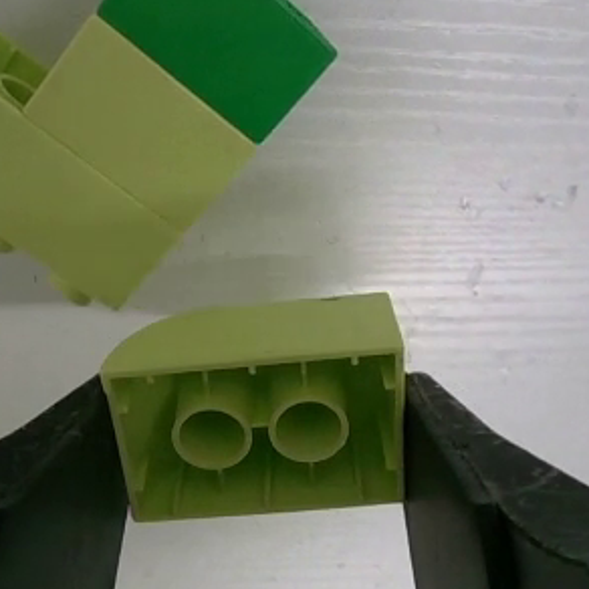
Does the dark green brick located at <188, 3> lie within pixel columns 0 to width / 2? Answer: Yes.
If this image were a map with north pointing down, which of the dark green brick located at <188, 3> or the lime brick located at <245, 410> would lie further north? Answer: The lime brick.
